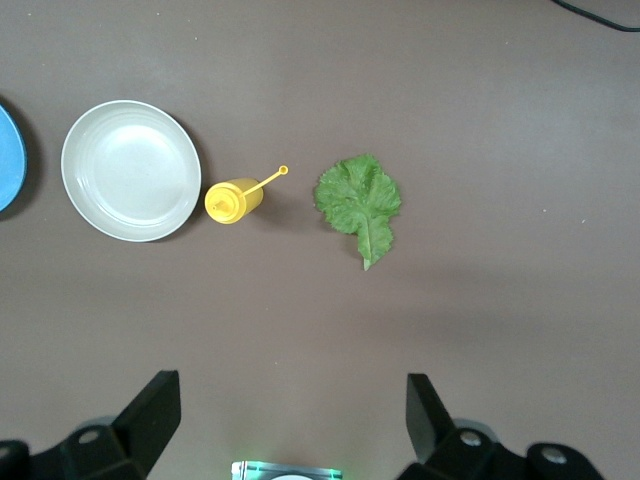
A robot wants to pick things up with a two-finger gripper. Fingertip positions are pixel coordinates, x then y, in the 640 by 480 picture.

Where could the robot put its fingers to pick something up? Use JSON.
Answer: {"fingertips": [[218, 174], [244, 226]]}

